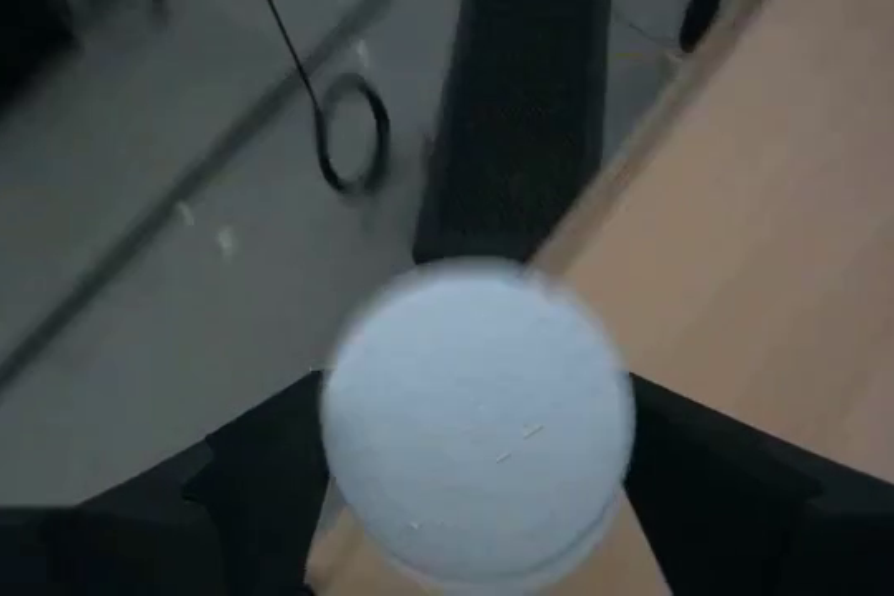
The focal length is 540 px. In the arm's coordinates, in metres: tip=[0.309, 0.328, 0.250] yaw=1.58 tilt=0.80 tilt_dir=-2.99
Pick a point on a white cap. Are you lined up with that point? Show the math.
White cap: at (384, 514)
Spot straight below the gripper: (471, 397)
Offset right in the image ≈ -0.014 m
Offset up in the image ≈ -0.023 m
Image right, in the arm's axes = (cos(yaw), sin(yaw)) = (cos(1.58), sin(1.58)) = (-0.009, 1.000)
Image up, in the arm's axes = (-sin(yaw), cos(yaw)) = (-1.000, -0.009)
Move = offset right × image right + offset up × image up = -0.014 × (-0.009, 1.000) + (-0.023) × (-1.000, -0.009) = (0.023, -0.014) m
Target = tip + move = (0.309, 0.328) + (0.023, -0.014) = (0.332, 0.314) m
Distance to move = √(0.023² + (-0.014)²) = 0.027 m
Lined up (within 0.02 m)? 0.027 ≥ 0.02, so no
